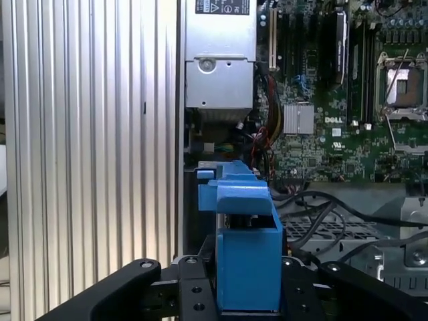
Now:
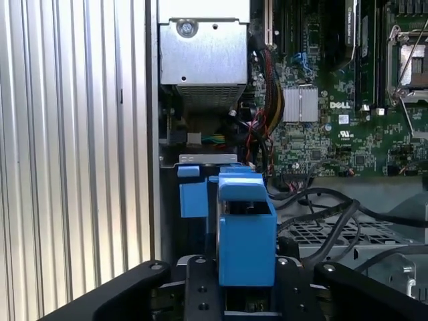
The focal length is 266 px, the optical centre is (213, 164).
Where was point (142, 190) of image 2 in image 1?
[161, 189]
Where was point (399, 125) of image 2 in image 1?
[385, 138]
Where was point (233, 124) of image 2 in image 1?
[240, 135]
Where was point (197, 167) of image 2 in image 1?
[212, 171]
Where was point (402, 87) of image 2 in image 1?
[388, 105]
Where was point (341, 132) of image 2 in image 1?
[334, 143]
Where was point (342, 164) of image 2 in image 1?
[334, 171]
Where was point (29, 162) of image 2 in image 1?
[65, 163]
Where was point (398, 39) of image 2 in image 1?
[385, 64]
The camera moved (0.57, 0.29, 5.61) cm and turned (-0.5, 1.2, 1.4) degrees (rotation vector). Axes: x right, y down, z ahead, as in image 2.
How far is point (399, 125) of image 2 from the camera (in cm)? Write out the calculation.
Same point in image 1: (385, 138)
Lens distortion: small
Corrected for the turn = (385, 138) rotated by (0.5, -1.2, -1.4) degrees = (377, 132)
Parallax in x = 377 - 399 = -22 px
Pixels from centre = 377 - 213 = 164 px
Depth = (focal length × move right - pixels from centre × move ahead) / parallax = (266 × 0.57 - 164 × 5.61) / (-22) = (151.62 - 920.04) / (-22) = -768.42 / (-22) = 34.9 cm
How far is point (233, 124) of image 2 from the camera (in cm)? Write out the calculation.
Same point in image 1: (240, 135)
Lens distortion: small
Corrected for the turn = (240, 135) rotated by (0.5, -1.2, -1.4) degrees = (234, 132)
Parallax in y = 132 - 124 = 8 px, too small to triangulate
Estimated depth ≈ 28.5 cm
